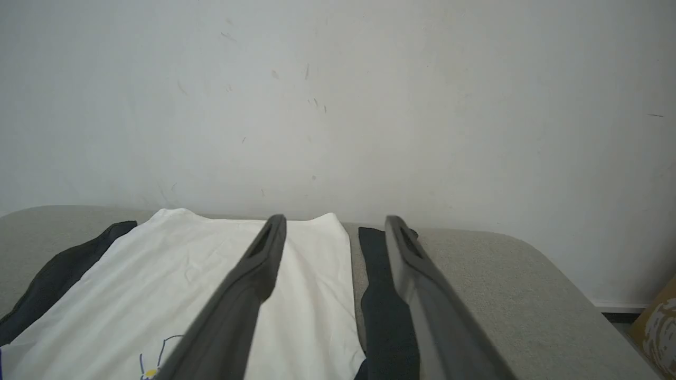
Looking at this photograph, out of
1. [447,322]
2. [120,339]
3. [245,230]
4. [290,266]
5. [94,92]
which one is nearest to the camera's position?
[447,322]

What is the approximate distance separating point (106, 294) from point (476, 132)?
0.631 metres

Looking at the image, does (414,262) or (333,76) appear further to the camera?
(333,76)

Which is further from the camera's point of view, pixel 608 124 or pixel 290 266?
pixel 608 124

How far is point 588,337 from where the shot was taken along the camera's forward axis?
0.289m

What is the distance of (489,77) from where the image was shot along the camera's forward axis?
0.458 metres

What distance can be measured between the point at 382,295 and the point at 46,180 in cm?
92.4

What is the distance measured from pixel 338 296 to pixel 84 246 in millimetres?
369

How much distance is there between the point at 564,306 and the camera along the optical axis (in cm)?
33.2

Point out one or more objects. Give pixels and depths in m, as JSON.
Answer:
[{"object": "garment", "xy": [185, 274], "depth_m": 0.341}]

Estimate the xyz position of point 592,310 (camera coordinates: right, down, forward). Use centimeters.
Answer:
(34.8, 16.3, 33.4)

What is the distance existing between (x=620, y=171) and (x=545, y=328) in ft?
1.458

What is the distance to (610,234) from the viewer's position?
573 mm

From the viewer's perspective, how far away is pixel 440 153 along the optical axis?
530 mm

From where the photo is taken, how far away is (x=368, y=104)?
0.502 metres

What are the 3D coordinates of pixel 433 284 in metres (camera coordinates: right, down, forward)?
(0.028, 0.027, 0.074)

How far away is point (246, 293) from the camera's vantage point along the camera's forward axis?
0.248 ft

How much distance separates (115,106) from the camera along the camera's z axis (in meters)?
0.555
